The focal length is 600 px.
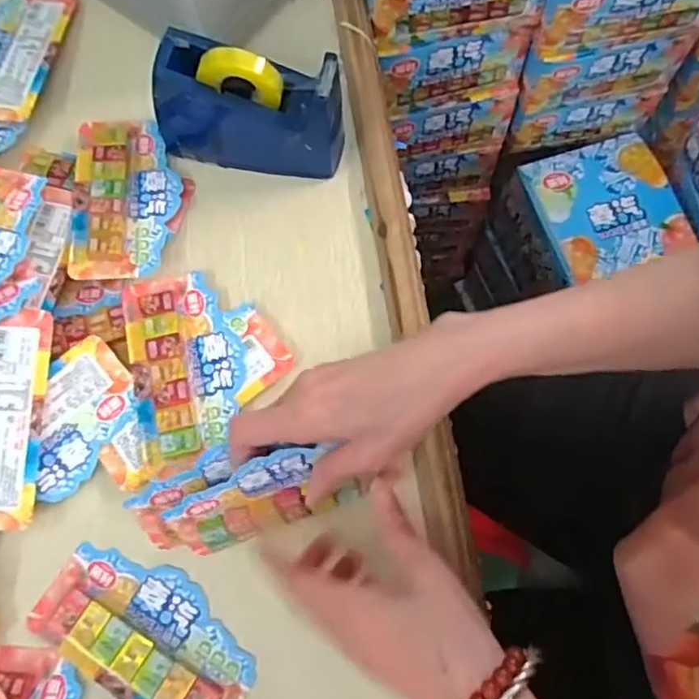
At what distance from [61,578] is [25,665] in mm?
53

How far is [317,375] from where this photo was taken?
1.086 feet

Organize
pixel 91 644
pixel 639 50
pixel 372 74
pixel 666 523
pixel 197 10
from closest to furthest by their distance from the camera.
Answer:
pixel 666 523 → pixel 91 644 → pixel 197 10 → pixel 372 74 → pixel 639 50

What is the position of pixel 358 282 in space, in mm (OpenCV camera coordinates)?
(7, -50, 452)

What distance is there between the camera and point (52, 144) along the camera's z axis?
1.604ft

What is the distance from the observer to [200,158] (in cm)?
48.6

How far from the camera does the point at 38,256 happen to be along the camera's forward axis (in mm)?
441

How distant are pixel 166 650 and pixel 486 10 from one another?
55.8cm

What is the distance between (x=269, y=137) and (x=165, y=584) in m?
0.320

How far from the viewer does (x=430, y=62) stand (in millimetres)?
570

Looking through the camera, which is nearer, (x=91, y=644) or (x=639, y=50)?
(x=91, y=644)

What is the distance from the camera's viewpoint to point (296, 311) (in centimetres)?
44.9

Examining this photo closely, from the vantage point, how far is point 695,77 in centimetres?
69.3

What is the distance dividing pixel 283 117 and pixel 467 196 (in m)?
0.423

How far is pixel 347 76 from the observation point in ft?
1.655

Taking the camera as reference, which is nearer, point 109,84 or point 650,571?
point 650,571

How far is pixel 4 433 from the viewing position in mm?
398

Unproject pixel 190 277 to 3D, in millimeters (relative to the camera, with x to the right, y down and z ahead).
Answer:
(-119, -54, 448)

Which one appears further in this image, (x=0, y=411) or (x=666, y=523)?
(x=0, y=411)

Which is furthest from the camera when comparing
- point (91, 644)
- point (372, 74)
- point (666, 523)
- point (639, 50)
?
point (639, 50)

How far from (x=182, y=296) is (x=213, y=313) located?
1.05 inches

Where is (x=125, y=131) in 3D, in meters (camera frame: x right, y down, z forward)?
(-0.179, -0.175, 0.479)

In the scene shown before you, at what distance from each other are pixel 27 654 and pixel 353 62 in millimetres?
495
